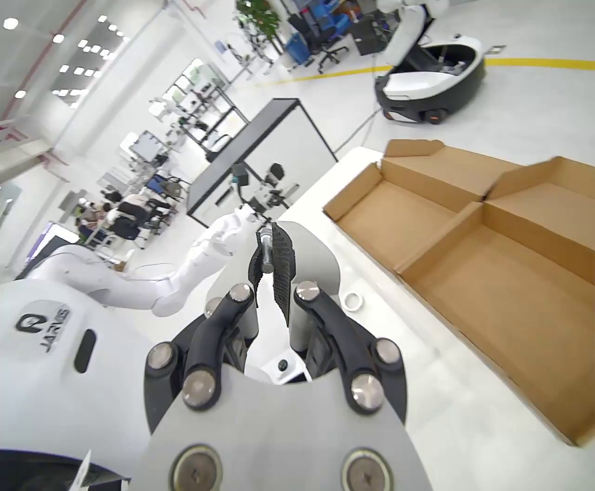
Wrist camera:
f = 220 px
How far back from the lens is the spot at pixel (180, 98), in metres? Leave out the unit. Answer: 5.401
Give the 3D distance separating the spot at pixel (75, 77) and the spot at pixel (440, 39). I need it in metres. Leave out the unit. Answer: 7.226
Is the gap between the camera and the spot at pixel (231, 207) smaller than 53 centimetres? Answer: No
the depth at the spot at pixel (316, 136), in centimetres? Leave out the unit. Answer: 108.1
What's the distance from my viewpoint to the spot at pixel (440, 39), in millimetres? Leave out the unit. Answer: 1607
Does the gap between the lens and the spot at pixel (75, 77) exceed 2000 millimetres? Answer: Yes
